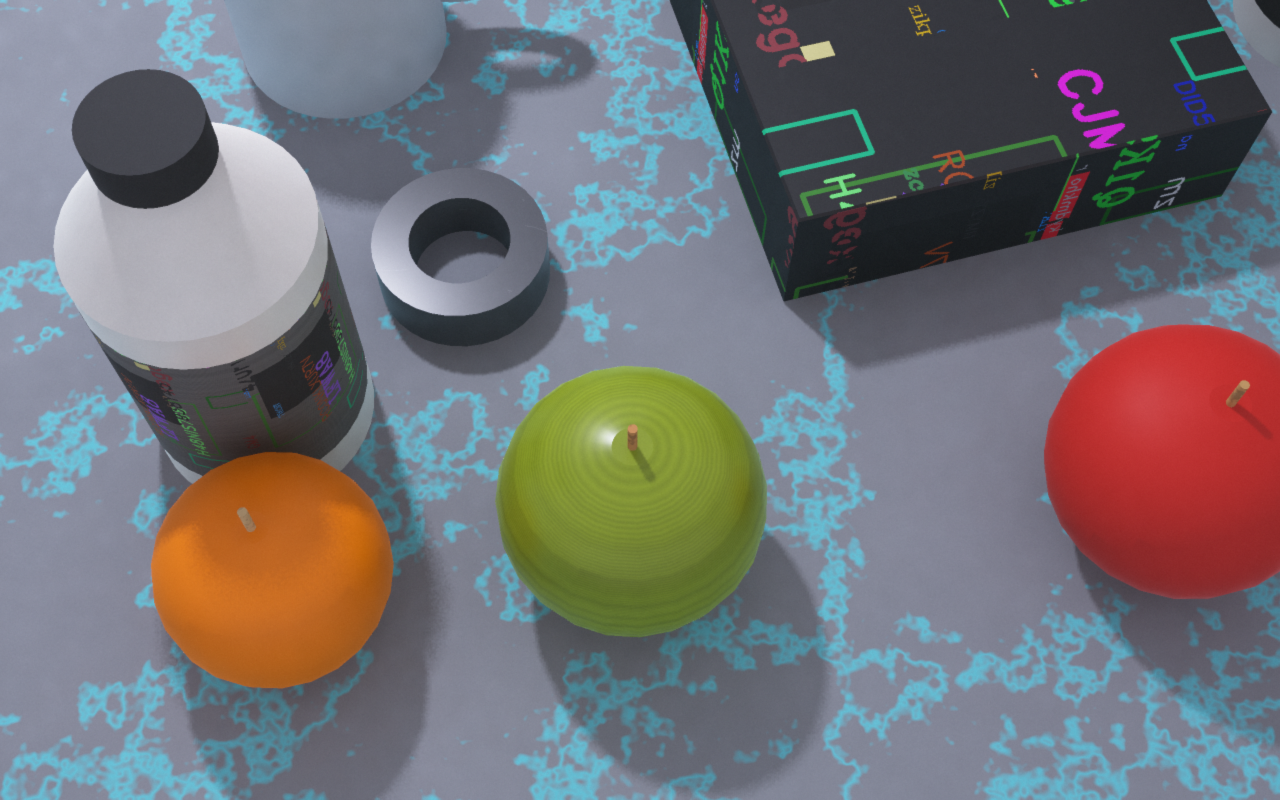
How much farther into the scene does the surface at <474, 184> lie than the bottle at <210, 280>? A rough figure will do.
About 0.12 meters
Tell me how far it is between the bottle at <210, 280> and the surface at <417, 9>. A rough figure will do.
About 0.17 meters
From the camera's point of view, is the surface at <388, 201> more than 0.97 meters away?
No
